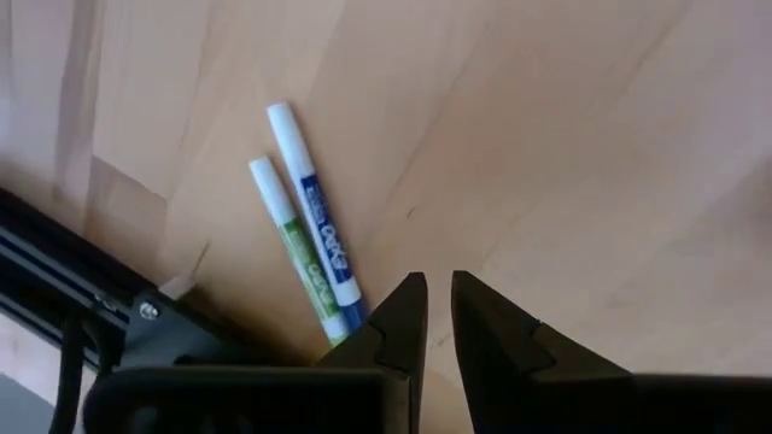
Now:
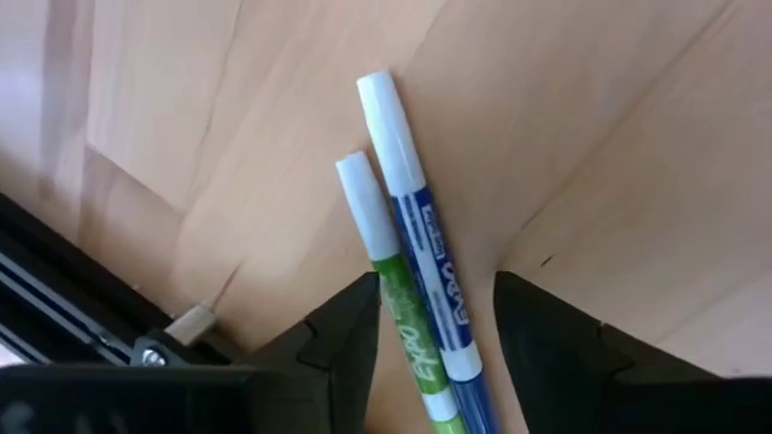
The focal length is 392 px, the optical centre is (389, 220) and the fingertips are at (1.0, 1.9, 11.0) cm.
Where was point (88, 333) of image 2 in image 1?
[92, 299]
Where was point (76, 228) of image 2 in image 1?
[82, 224]
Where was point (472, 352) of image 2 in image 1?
[352, 285]
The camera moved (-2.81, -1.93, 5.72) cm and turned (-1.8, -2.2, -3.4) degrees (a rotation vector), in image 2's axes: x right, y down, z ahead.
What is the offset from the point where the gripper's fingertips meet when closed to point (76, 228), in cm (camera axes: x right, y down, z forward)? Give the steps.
In image 1: (82, 224)
Lens distortion: small
Corrected for the turn = (82, 224) rotated by (1.8, 2.2, 3.4) degrees = (106, 194)
Parallax in y = 194 − 228 = -34 px
Pixels from centre = 194 − 220 = -26 px
Depth = (focal length × move down − pixels from centre × move ahead) ÷ parallax = (392 × (-1.93) − (-26) × 5.72) ÷ (-34) = (-756.56 − (-148.72)) ÷ (-34) = -607.84 ÷ (-34) = 17.9 cm
Right of the camera ≈ -14.5 cm
Down from the camera ≈ 0.4 cm
Offset = (right, down, depth) − fingertips = (-14.5, 0.4, 17.9) − (1.0, 1.9, 11.0) = (-15.5, -1.5, 6.9) cm
Is that point where the fingertips would close? no
